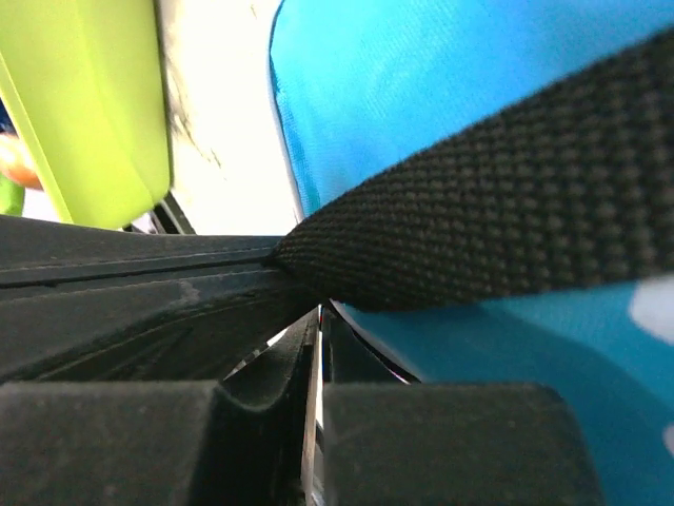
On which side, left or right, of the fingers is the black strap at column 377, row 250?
right
